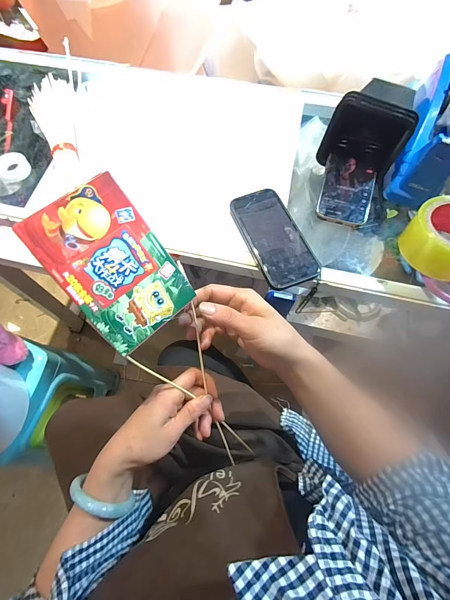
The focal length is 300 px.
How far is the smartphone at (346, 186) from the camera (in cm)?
44.7
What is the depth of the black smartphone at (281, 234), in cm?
42.3
